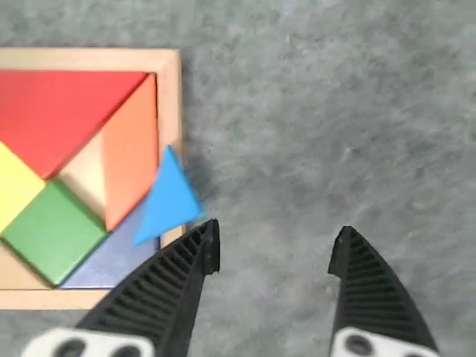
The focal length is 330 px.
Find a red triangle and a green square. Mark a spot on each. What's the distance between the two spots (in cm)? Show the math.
Red triangle: pixel (52, 111), depth ~ 15.3 cm
Green square: pixel (56, 230), depth ~ 15.6 cm
Offset across the image ~ 5.5 cm
Depth offset = 15.6 - 15.3 = 0.3 cm
Distance = sqrt(offset across the image**2 + depth offset**2) = sqrt(5.5**2 + 0.3**2) = 5.5 cm
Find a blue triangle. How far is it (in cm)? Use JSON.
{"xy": [172, 206], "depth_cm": 14.7}
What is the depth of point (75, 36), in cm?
15.9
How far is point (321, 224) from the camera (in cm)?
16.6
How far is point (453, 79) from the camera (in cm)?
16.4
